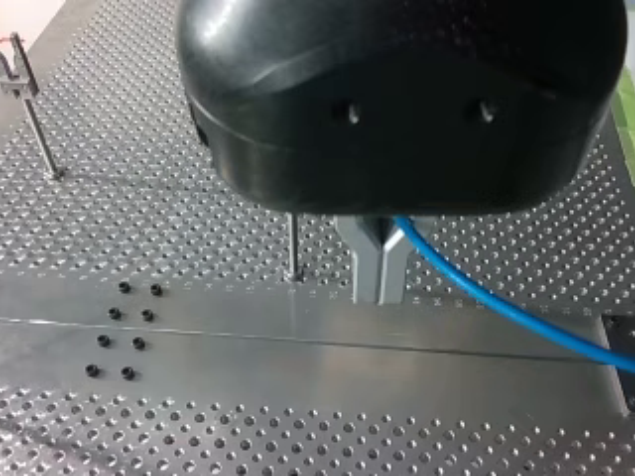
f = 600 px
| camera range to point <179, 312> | 56.1 centimeters |
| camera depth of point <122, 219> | 64.3 centimeters |
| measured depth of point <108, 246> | 61.6 centimeters |
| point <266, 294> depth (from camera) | 57.8 centimeters |
